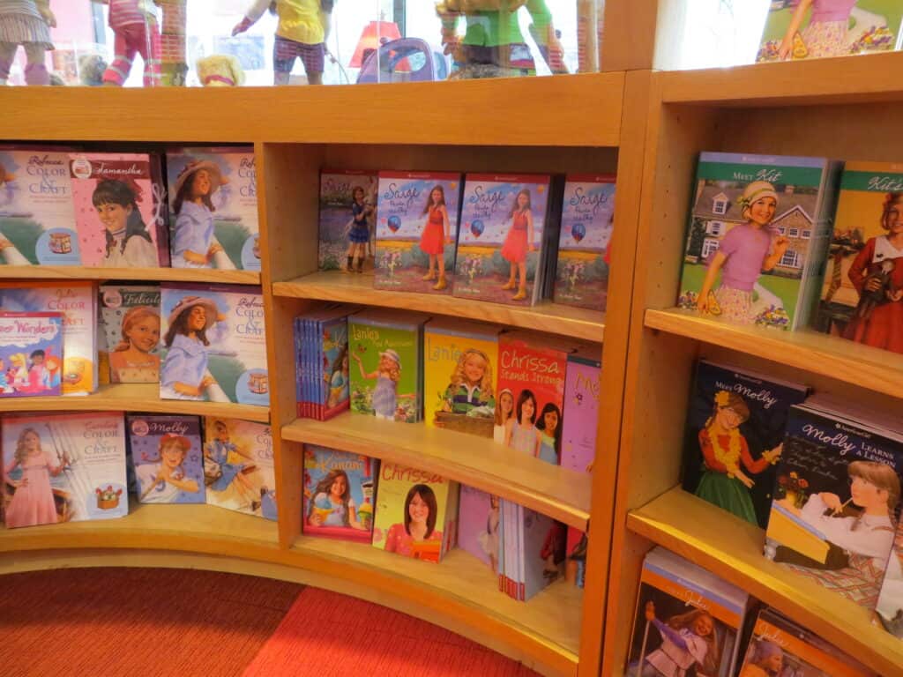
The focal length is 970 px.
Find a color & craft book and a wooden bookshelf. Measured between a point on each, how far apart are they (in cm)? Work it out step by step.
Color & craft book: at (213, 208), depth ≈ 180.7 cm
Wooden bookshelf: at (455, 461), depth ≈ 170.5 cm
Difference in the image plane ≈ 64.5 cm
Depth difference = 180.7 − 170.5 = 10.2 cm
Total distance = √(difference in the image plane² + depth difference²) = √(64.5² + 10.2²) = 65.3 cm
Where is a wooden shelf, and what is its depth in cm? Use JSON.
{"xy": [446, 303], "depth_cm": 163.3}
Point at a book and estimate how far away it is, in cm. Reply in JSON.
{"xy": [758, 237], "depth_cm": 137.0}
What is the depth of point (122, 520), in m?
1.990
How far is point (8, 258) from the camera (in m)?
1.849
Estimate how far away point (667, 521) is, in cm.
148.5
